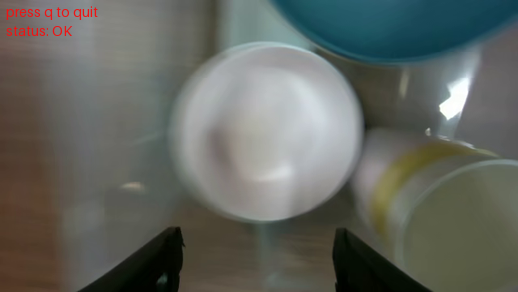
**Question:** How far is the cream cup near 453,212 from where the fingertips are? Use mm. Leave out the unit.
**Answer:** 92

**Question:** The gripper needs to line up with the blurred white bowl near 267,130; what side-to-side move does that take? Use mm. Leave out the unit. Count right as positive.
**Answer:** 6

